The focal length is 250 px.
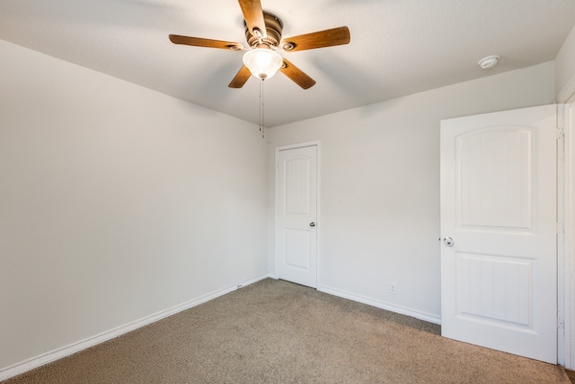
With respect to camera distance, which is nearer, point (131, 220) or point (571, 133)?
point (571, 133)

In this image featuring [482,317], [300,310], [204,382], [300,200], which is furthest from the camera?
[300,200]

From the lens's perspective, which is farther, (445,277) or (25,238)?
(445,277)

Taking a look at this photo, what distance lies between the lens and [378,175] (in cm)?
290

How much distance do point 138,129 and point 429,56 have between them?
2.74 meters

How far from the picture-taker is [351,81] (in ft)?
7.89

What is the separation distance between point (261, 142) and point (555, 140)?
10.6 ft

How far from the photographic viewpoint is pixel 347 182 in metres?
3.15

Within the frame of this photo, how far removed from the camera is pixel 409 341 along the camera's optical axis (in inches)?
86.1

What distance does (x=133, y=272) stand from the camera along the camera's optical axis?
8.11ft

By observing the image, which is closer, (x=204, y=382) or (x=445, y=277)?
(x=204, y=382)

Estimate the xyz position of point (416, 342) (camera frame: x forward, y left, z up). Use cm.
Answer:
(217, -116, -135)

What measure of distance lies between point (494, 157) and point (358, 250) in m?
1.65

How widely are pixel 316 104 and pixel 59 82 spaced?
7.93 ft

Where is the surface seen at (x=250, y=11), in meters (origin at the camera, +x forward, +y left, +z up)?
(1.18, 0.17, 0.85)

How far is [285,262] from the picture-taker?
3792 mm

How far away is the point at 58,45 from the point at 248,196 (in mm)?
2418

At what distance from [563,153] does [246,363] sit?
2.92m

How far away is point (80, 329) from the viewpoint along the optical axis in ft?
6.99

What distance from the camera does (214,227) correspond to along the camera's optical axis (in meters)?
3.21

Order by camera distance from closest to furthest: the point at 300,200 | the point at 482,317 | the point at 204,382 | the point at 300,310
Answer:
the point at 204,382
the point at 482,317
the point at 300,310
the point at 300,200

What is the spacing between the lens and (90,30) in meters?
1.71

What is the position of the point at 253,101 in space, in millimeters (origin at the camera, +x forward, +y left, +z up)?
(2908, 392, 1058)
